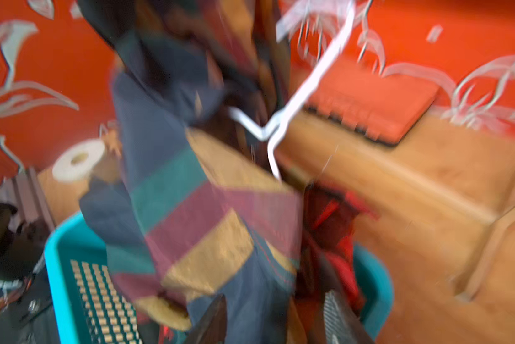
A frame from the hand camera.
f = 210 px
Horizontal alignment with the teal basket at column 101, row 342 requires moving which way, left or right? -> Pretty sure it's left.
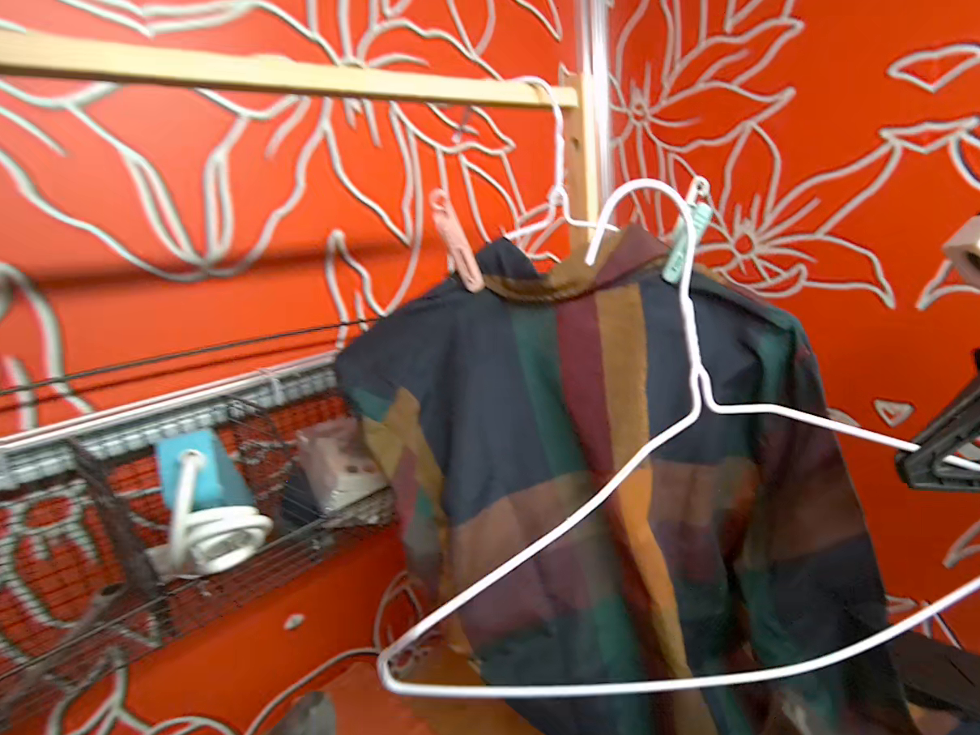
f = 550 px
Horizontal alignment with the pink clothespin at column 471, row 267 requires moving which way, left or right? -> Pretty sure it's left.
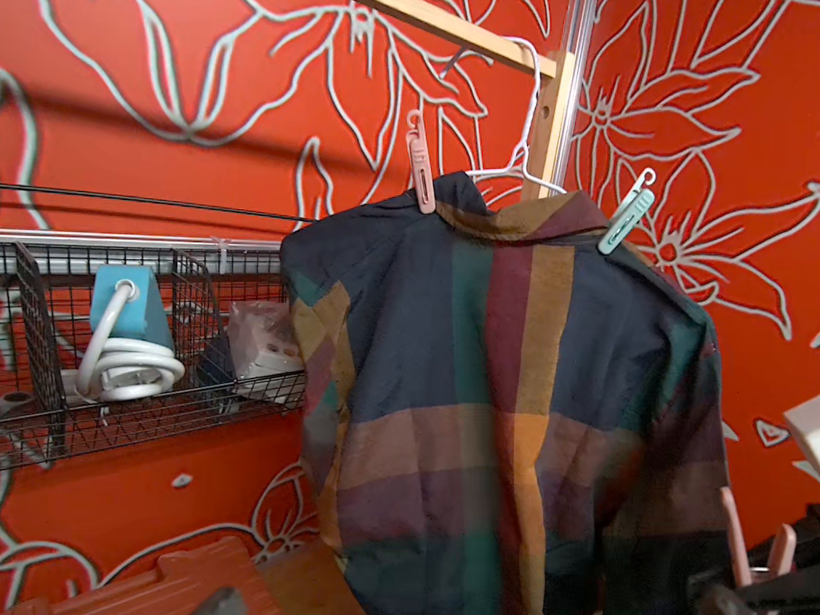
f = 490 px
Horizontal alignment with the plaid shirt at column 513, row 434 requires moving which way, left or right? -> Pretty sure it's right.
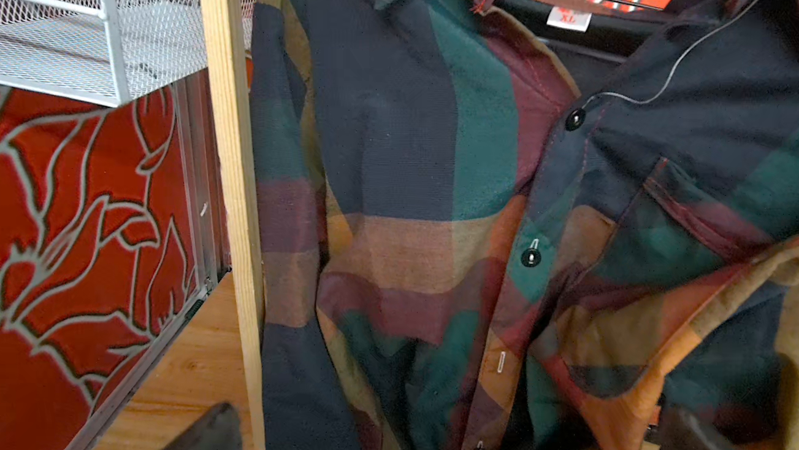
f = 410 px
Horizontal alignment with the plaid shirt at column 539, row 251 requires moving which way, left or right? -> Pretty sure it's right.
